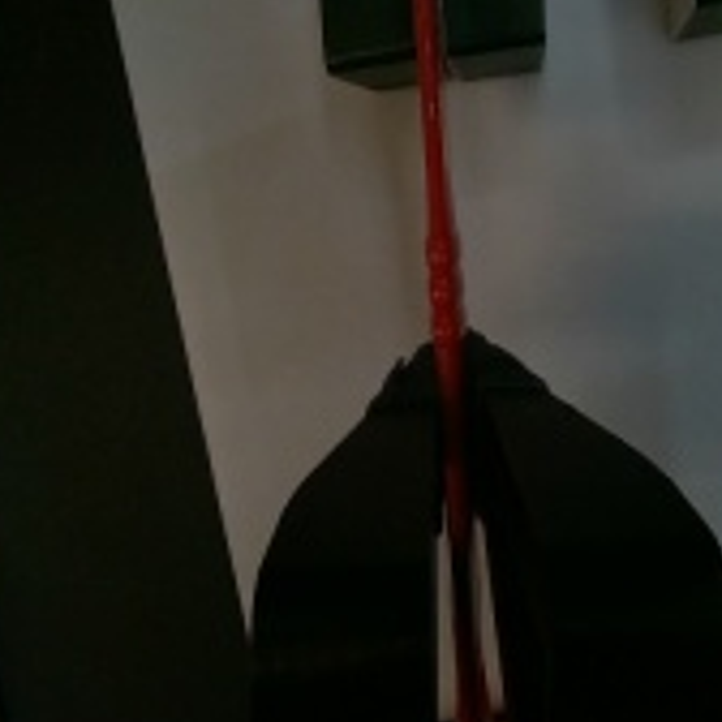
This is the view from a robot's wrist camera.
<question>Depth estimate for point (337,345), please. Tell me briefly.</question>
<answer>About 19.6 cm from the camera.</answer>
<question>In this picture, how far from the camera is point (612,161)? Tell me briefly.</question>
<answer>Somewhere near 16.4 cm.</answer>
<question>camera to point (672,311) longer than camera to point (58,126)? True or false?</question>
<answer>False</answer>
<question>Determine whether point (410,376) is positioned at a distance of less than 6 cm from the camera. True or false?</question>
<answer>False</answer>
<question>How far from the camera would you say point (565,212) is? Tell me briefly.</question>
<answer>That's 16.9 cm.</answer>
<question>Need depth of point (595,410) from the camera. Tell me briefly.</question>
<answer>Estimated at 17.4 cm.</answer>
